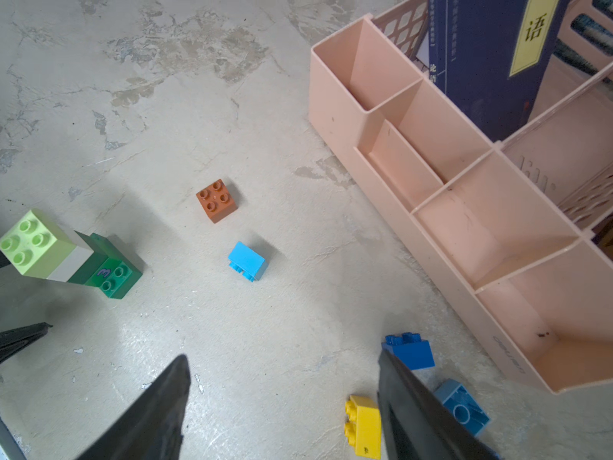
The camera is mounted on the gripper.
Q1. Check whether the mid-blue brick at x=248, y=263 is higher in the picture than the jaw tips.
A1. Yes.

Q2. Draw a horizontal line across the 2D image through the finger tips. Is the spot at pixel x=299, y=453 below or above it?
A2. The spot at pixel x=299, y=453 appears below the finger tips in the 2D image.

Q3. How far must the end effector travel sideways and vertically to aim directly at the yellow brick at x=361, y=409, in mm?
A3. Shift it 61 mm to the right and 127 mm down.

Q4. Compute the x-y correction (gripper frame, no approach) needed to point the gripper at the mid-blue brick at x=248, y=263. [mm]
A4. The sideways and vertical offset from the gripper's axis to the mid-blue brick at x=248, y=263 is 36 mm to the left and 49 mm down.

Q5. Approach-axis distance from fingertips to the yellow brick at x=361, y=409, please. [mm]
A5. Around 64 mm forward.

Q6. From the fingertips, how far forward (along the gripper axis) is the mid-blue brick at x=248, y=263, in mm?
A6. Still 143 mm.

